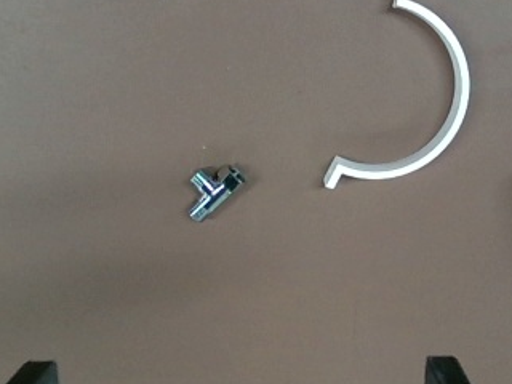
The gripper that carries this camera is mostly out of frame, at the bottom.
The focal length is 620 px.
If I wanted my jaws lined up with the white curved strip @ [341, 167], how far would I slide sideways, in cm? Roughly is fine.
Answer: My estimate is 6 centimetres to the right.
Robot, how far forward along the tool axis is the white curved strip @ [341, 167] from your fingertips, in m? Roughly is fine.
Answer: 0.39 metres forward.
